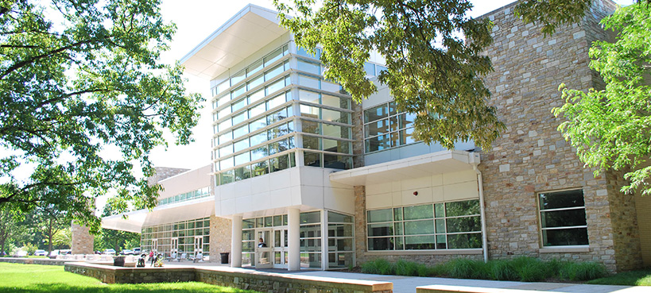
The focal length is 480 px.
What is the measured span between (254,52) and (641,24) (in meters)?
16.3

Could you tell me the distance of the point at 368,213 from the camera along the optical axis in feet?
71.2

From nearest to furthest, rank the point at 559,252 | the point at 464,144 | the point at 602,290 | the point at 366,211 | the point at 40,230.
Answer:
the point at 602,290 < the point at 559,252 < the point at 464,144 < the point at 366,211 < the point at 40,230

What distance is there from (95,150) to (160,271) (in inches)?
227

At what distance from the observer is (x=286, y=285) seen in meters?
13.1

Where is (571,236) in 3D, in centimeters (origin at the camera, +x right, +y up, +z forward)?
(759, -278, 1498)

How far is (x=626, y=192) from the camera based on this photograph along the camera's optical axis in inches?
540

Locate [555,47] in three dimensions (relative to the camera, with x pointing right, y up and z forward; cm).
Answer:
(752, 325, 1587)

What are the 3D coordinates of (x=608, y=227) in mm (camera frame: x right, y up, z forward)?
(8187, -2346, 14023)

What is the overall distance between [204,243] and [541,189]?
2380cm

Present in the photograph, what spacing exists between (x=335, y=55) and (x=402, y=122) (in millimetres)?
9468

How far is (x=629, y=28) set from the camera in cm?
1285

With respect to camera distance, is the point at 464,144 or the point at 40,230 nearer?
the point at 464,144

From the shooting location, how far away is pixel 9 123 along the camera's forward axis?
13016mm

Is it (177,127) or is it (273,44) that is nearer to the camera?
(177,127)

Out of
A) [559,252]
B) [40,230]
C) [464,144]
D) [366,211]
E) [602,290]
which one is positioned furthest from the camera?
[40,230]

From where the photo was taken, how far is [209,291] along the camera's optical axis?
45.9ft

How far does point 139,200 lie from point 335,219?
28.2 feet

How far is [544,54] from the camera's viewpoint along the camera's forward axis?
52.9 feet

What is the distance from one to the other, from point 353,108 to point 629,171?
11.7 m

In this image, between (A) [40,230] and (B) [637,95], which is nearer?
(B) [637,95]

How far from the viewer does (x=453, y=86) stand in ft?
34.8

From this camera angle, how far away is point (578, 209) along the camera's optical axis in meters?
14.9
